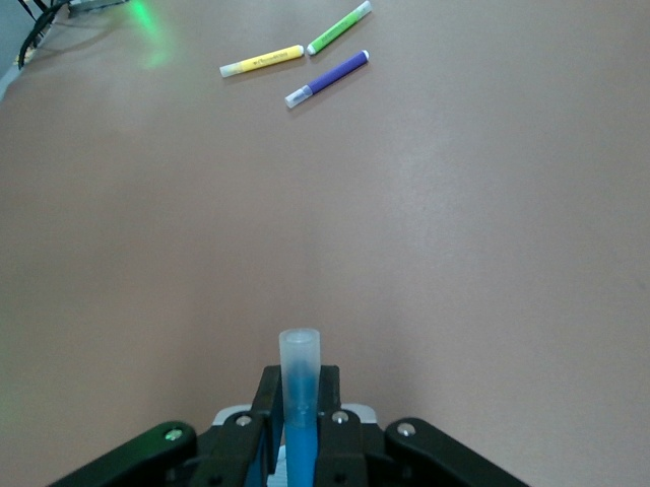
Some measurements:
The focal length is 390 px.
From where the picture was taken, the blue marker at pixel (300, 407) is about 145 millimetres away.
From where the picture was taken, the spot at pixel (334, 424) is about 115 millimetres away.
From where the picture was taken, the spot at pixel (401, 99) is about 482 millimetres away.
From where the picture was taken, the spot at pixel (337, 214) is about 406 millimetres away.
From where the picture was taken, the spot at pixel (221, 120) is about 550 millimetres away.
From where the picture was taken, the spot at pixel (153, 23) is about 796 millimetres away.
